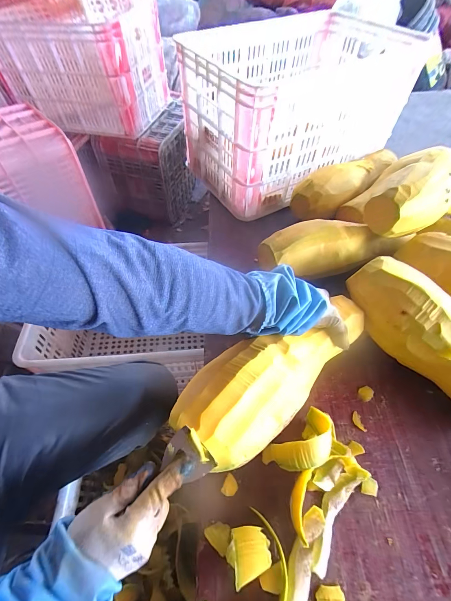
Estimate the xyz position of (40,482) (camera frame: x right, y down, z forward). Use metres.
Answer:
(-0.238, 0.235, 0.324)

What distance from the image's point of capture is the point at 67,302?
0.22 m

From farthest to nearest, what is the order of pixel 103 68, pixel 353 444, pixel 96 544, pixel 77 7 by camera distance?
pixel 77 7, pixel 103 68, pixel 353 444, pixel 96 544

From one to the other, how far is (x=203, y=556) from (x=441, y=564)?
29.6cm

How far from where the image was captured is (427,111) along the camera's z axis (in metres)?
1.14

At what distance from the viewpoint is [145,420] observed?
1.177ft

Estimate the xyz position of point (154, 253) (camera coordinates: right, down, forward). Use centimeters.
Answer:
(-7.4, -4.7, 28.6)

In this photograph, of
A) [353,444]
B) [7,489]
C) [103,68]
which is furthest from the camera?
[103,68]

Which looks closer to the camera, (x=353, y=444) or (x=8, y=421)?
(x=8, y=421)

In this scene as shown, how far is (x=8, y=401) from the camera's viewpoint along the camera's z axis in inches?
13.42

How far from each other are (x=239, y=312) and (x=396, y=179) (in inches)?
15.36

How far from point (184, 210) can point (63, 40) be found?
2.225 ft

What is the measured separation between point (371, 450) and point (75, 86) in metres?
1.28

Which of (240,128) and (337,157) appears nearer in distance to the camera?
(240,128)

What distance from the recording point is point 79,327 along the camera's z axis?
0.26m

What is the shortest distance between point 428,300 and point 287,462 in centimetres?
31.7

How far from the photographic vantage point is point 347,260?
1.811ft

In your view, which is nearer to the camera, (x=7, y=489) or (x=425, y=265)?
(x=7, y=489)

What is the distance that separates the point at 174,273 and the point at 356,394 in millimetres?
375

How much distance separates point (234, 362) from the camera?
0.36m

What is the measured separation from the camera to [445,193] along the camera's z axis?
1.649 ft

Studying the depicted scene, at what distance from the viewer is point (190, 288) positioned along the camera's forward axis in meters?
0.30

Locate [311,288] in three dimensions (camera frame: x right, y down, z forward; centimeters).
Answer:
(12.6, -1.5, 41.5)
